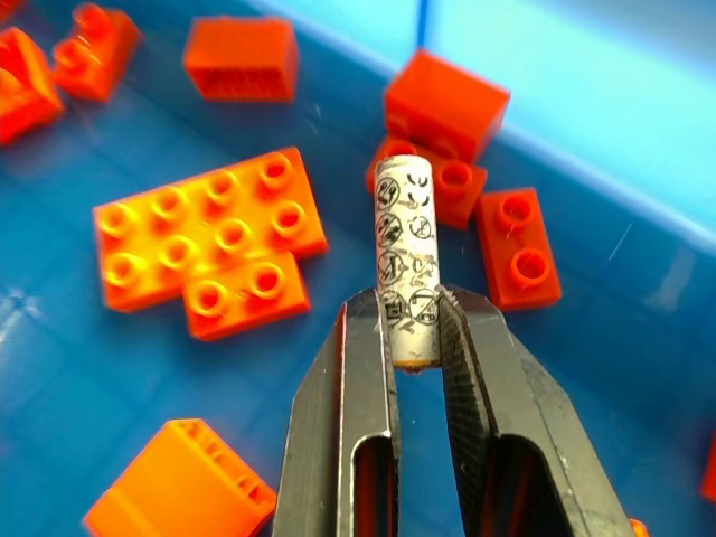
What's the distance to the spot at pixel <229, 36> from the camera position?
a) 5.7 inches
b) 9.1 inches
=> a
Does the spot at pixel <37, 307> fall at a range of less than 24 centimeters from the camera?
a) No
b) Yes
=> b
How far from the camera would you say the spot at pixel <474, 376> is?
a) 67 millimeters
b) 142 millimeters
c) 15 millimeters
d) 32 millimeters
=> a
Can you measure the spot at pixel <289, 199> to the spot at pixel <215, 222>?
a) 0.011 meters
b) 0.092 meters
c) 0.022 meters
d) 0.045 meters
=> c
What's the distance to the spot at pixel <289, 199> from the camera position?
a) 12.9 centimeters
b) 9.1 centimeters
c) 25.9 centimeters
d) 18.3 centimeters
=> a
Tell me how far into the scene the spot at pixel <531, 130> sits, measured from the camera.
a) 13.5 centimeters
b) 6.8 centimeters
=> a
